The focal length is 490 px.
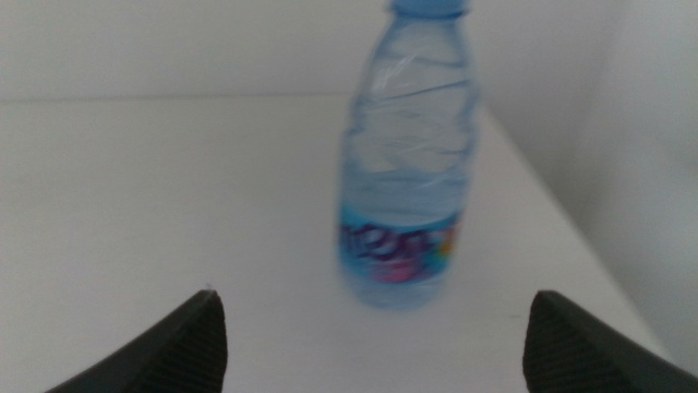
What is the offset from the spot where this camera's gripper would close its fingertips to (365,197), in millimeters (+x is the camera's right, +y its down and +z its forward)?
(1, -31, 112)

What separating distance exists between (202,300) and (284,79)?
0.414 meters

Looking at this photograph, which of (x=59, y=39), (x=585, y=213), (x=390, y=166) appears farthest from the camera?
(x=585, y=213)

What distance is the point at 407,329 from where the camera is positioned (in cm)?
26.7

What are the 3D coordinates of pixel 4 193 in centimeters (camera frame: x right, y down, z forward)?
(-24.3, -0.1, 35.0)

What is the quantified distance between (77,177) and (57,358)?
173 mm

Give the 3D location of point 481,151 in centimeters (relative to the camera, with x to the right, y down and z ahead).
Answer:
(11.7, -3.9, 43.6)

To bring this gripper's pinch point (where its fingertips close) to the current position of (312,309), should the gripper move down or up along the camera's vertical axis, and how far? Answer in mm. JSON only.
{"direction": "down", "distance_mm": 32}

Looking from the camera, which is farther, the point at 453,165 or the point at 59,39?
the point at 59,39

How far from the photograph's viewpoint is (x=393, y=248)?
238 mm

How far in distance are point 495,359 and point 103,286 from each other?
21.9 centimetres

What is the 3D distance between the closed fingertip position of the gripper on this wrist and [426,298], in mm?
156

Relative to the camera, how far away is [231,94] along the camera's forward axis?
499 mm

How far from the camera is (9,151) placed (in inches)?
15.52

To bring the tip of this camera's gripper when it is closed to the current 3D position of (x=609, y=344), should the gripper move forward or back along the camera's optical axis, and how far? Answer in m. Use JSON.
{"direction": "back", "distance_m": 0.030}

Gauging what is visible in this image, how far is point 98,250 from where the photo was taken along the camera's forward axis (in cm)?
30.3

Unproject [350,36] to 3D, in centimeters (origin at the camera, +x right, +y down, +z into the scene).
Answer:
(0.1, -15.3, 47.7)

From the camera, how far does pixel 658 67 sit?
0.444 meters

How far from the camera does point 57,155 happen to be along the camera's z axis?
0.394 meters

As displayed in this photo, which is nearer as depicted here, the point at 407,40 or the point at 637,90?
the point at 407,40

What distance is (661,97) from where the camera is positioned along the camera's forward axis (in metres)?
0.440

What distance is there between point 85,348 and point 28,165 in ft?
0.671

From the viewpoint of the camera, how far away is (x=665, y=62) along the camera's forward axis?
433 millimetres

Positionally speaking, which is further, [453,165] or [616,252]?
[616,252]

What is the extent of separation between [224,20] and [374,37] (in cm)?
14.2

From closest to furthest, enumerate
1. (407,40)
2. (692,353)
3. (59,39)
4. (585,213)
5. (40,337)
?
(407,40) → (40,337) → (692,353) → (59,39) → (585,213)

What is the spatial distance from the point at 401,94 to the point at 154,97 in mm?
364
